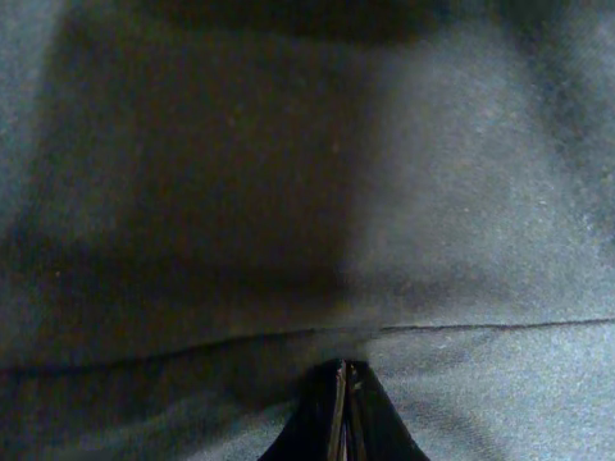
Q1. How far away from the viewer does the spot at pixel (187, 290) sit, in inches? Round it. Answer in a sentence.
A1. The camera is separated from the spot at pixel (187, 290) by 3 inches.

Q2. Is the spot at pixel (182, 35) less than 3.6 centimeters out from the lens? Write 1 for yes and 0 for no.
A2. 0

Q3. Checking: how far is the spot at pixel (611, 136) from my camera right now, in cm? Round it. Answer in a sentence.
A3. In camera coordinates, the spot at pixel (611, 136) has a depth of 8 centimeters.

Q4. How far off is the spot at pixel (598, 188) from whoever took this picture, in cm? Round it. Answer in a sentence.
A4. The distance from the camera to the spot at pixel (598, 188) is 9 centimeters.

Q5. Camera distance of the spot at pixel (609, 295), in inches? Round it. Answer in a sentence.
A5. The spot at pixel (609, 295) has a depth from the camera of 4 inches.

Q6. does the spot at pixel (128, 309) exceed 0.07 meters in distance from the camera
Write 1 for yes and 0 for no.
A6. 1

